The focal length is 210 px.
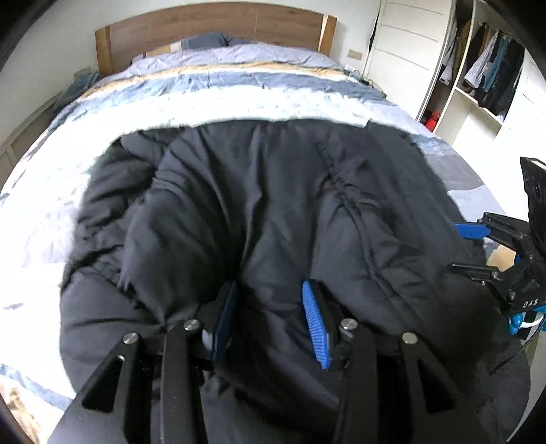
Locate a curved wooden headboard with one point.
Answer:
(219, 17)

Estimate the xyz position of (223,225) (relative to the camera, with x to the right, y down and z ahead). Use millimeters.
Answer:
(-30, -2, 131)

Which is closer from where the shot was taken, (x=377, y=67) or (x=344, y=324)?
(x=344, y=324)

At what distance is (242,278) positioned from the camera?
4.90 inches

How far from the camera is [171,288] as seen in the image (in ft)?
0.33

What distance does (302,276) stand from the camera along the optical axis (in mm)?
124

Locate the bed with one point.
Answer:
(41, 191)

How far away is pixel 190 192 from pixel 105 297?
0.305ft

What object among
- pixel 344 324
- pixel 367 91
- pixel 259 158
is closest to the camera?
pixel 344 324

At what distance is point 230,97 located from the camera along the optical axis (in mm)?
495

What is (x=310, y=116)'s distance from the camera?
44.8 centimetres

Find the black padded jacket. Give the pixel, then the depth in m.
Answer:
[273,204], 0.142 m

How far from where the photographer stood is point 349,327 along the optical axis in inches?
2.87

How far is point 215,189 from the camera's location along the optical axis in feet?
0.45

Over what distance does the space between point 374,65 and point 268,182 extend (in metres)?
2.19

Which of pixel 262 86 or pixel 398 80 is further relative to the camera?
pixel 398 80

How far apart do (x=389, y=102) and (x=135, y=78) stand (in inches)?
51.42

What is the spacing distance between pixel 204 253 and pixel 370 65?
2298mm

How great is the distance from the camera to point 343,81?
0.86 meters

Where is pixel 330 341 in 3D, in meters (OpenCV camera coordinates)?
(0.023, 0.042, 0.069)
